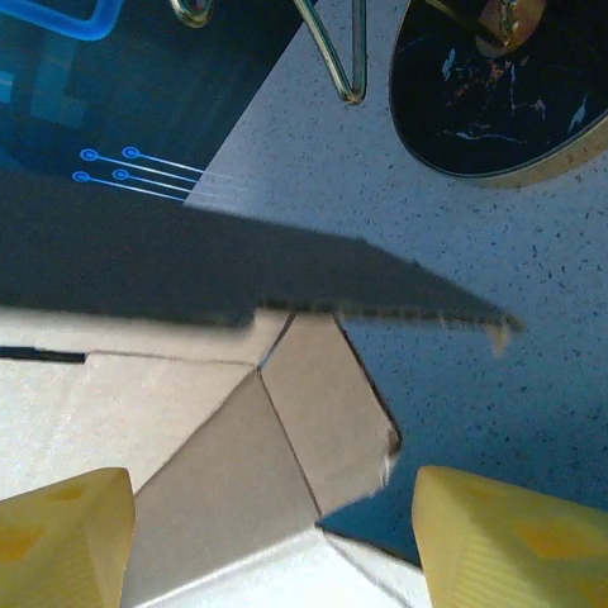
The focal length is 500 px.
To lose sight of the box seen at column 31, row 357 as quickly as possible by panning, which way should the camera go, left or right?

right

Which of the gripper's sides, left or right, faces the black disc seen at column 475, row 114 from the wrist camera's view?

right

After mirroring the image top-to-bottom, on which side of the gripper, left or right, would the black disc seen at column 475, row 114 sit?

right

